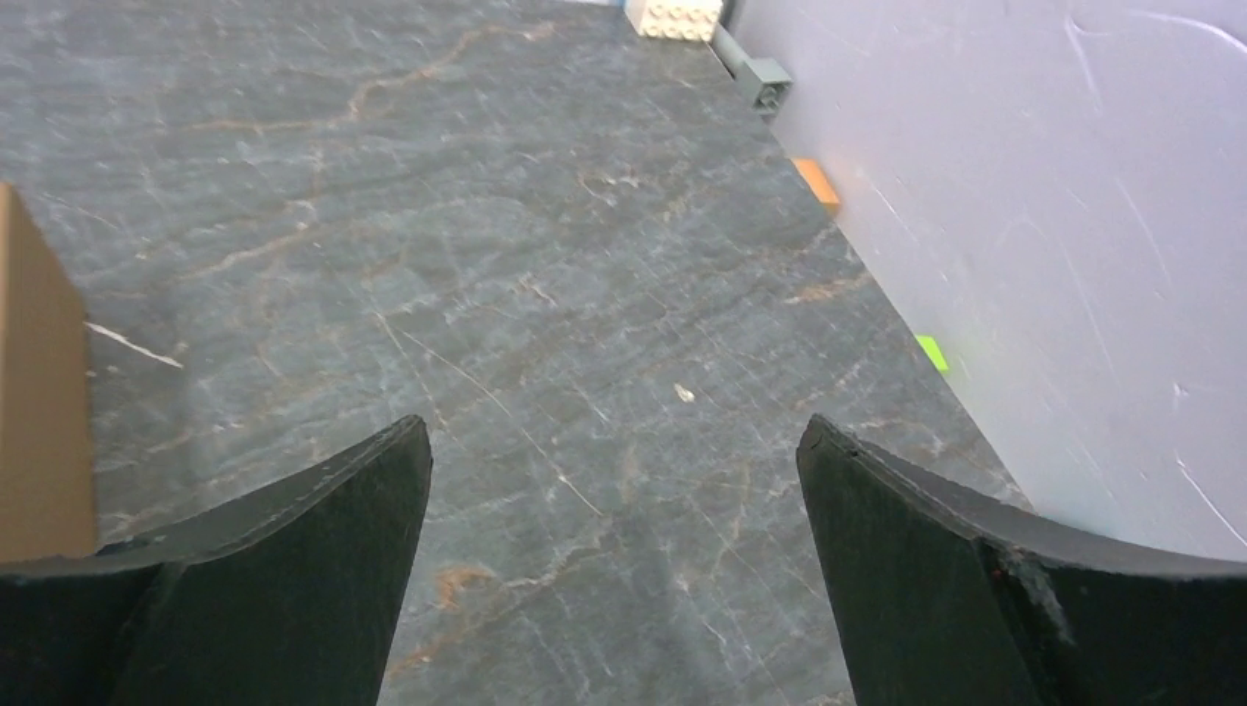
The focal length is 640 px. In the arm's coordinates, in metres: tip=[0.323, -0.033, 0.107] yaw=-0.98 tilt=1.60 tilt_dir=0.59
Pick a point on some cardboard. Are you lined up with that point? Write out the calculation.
Cardboard: pixel (44, 418)
Where the gripper would land if lowered vertically: (552, 580)
Error right in the picture: about -0.154 m
Error up in the picture: about 0.019 m
Picture right, in the arm's axes = (cos(yaw), sin(yaw)) = (cos(-0.98), sin(-0.98)) = (0.557, -0.830)
Picture up, in the arm's axes = (-sin(yaw), cos(yaw)) = (0.830, 0.557)
Move = error right * picture right + error up * picture up = -0.154 * (0.557, -0.830) + 0.019 * (0.830, 0.557) = (-0.070, 0.138) m
Target = tip + move = (0.323, -0.033) + (-0.070, 0.138) = (0.253, 0.105) m
Length of the move = sqrt((-0.070)^2 + 0.138^2) = 0.155 m
Lined up (within 0.02 m)? 0.155 >= 0.02, so no
